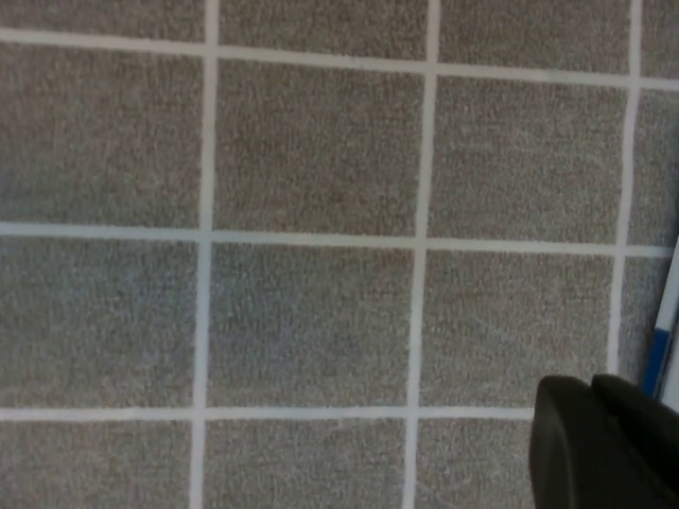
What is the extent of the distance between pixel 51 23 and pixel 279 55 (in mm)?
51

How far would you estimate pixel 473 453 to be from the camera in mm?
161

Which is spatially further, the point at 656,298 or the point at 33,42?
the point at 656,298

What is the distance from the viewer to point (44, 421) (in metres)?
0.146

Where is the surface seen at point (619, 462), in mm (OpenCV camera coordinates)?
(36, 25, 82)

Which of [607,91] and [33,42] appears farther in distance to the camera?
[607,91]

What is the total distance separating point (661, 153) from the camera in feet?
0.545

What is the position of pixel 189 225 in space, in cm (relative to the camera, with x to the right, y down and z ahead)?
(-3.4, -0.9, 14.9)

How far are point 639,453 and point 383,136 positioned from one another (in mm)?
94

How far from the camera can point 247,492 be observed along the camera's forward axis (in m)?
0.153

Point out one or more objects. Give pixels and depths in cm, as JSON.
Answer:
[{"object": "book", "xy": [663, 330], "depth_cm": 16.5}]

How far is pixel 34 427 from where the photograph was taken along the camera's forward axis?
145 millimetres

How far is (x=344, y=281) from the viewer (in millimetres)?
155

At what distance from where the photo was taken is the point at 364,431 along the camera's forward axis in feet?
0.514

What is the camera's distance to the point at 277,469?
0.505 feet

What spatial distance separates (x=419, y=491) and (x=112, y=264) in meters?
0.092

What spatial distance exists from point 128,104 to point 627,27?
12.4 cm
